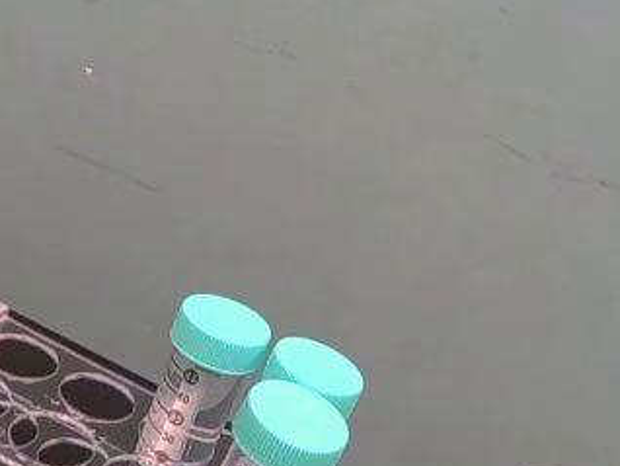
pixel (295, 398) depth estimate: 239 mm
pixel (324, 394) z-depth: 248 mm
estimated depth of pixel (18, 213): 816 mm
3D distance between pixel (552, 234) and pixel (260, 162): 276 mm
